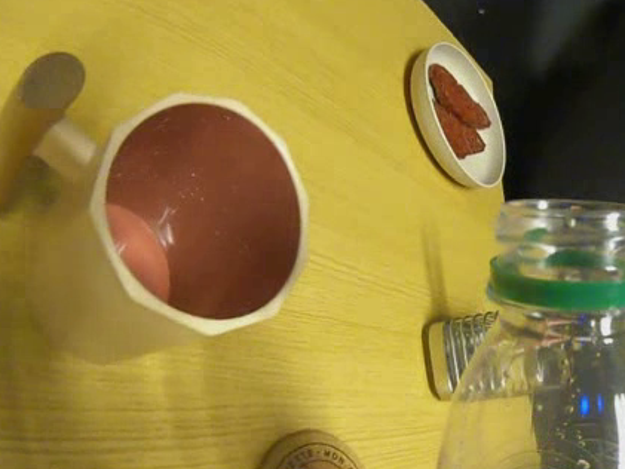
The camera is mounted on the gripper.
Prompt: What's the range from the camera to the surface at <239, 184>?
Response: approx. 192 mm

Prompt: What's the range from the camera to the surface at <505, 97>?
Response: approx. 770 mm

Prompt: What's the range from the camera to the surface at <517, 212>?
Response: approx. 86 mm

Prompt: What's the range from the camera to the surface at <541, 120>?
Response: approx. 689 mm

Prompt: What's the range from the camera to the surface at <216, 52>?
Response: approx. 340 mm

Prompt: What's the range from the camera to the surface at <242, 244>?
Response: approx. 192 mm

